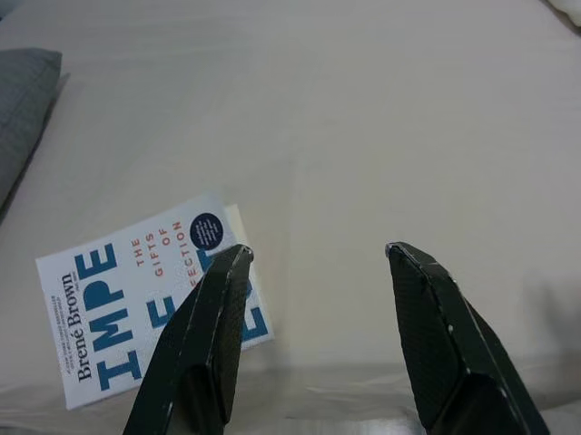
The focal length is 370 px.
(1) quick q: the white paperback book at (x=137, y=309) under 200 mm from the cam? Write 1 for yes and 0 for no.
Solution: 0
(2) For this image, determine the depth of the surface at (x=91, y=217). No need to be exact.
Solution: 439 mm.
(3) Of the surface at (x=503, y=269) and the surface at (x=251, y=220), which sits deeper in the scene?
Solution: The surface at (x=251, y=220).
